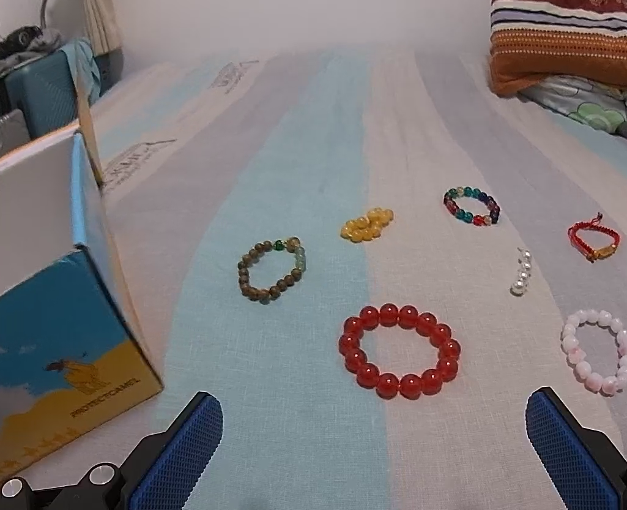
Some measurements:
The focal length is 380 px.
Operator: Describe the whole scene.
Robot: Several bracelets and small beaded items are spread out on a striped cloth in pale blue, cream and grey. An open blue and yellow box stands on the left, and patterned fabric is piled at the back right. Two dark gripper fingers with blue pads reach in from the bottom.
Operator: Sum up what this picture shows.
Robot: The picture shows a gripper facing a striped cloth with colourful beaded jewellery laid out on it and a box to the side.
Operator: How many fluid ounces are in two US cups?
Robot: 16 fluid ounces
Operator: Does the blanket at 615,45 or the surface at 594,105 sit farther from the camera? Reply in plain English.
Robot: That would be the surface at 594,105.
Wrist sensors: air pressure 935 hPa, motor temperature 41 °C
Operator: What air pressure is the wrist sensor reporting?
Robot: 935 hPa
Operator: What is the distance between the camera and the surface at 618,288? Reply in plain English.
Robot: Maybe 0.254 m.
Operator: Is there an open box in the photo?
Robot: Yes, there is an open box on the left side.
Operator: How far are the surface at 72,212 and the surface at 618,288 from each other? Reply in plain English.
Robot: It comes to 0.414 m.
